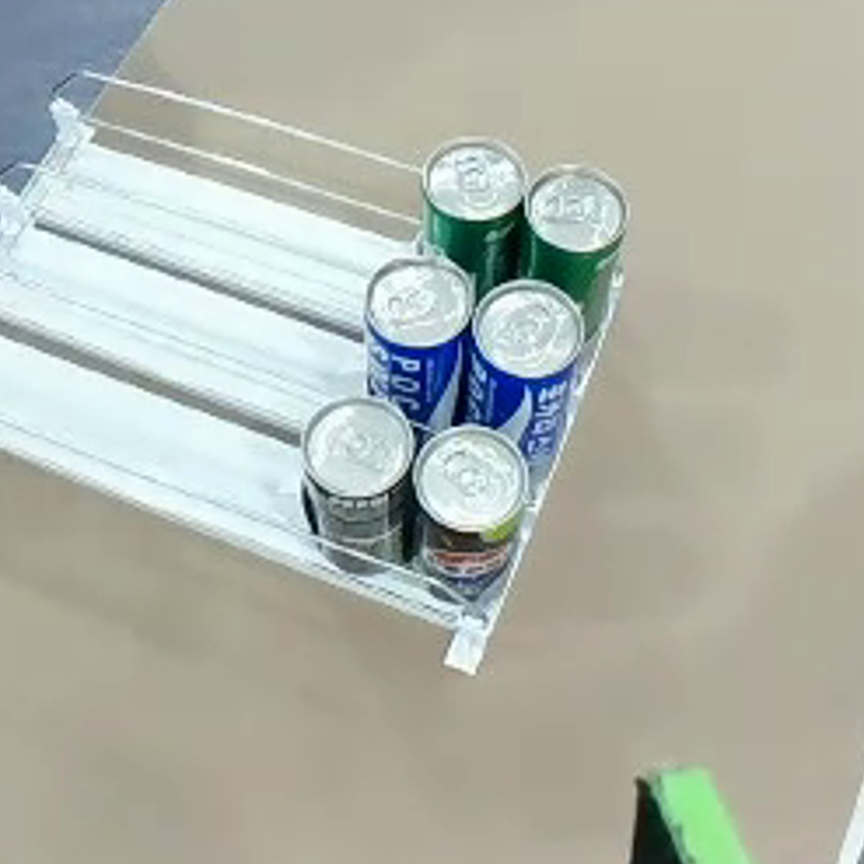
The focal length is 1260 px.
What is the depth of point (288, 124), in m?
0.813
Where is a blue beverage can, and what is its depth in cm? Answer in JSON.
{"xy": [418, 295], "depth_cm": 58.5}
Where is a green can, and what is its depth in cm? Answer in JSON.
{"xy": [473, 180], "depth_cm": 61.3}
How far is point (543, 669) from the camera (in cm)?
64.5
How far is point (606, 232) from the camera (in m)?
0.595
